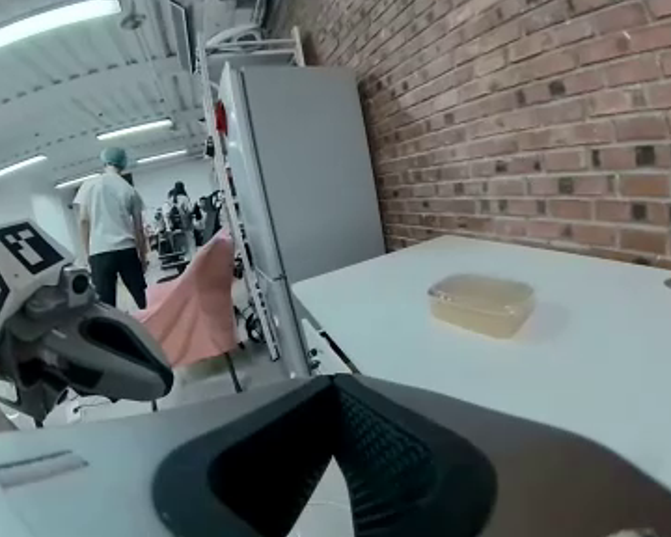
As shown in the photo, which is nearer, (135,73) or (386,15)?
(386,15)

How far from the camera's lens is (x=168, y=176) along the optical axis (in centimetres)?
394.0

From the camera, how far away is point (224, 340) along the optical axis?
140.4 cm

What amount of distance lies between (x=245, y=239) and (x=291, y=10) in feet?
5.548

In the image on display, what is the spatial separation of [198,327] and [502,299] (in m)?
1.323

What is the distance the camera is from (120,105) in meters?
3.184

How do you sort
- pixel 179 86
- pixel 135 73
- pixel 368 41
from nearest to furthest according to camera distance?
1. pixel 368 41
2. pixel 135 73
3. pixel 179 86

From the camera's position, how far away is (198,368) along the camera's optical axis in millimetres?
1867

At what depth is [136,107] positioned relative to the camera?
11.176 ft

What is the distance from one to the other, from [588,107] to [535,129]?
0.147 metres

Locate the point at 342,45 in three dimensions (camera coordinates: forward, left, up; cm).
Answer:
(117.9, -2.9, 112.8)

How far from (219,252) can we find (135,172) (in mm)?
3876

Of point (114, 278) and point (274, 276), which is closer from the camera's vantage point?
point (274, 276)

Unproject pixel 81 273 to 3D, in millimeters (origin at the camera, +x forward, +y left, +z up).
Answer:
(205, 229, -9)

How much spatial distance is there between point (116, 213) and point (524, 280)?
2.604 m

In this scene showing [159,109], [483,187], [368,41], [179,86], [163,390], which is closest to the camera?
[163,390]

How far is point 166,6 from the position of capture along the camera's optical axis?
1708mm

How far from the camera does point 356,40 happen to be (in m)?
1.063

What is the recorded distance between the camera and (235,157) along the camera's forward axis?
1.090 metres

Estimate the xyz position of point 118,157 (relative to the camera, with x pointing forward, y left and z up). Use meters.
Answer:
(1.813, 1.735, 0.841)

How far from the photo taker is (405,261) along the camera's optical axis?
0.816 meters

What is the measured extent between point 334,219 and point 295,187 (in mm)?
214

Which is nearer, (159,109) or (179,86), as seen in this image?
(179,86)
